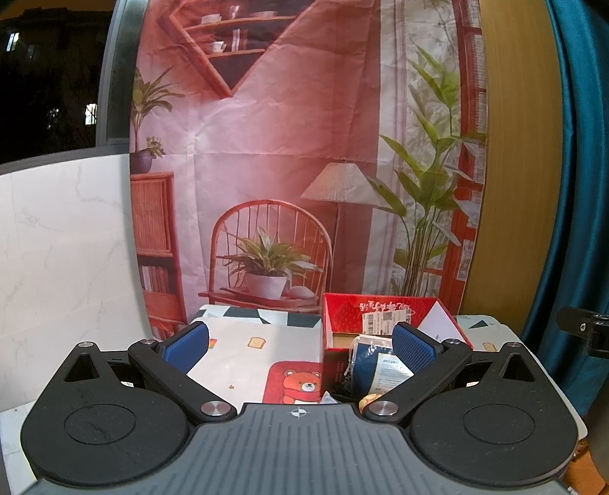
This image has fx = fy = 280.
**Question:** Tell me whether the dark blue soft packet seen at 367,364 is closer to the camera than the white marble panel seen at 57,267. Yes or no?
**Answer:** yes

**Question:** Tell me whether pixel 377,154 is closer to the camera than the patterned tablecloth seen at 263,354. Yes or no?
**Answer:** no

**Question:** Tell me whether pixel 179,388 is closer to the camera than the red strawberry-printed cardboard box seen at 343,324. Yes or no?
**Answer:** yes

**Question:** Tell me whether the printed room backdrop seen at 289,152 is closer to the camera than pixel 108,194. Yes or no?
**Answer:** yes

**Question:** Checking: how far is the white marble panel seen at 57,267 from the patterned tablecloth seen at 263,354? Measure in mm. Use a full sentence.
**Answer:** The straight-line distance between the white marble panel seen at 57,267 and the patterned tablecloth seen at 263,354 is 859 mm.

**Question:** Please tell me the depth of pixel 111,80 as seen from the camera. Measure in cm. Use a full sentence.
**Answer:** From the viewpoint of this photo, pixel 111,80 is 86.6 cm away.

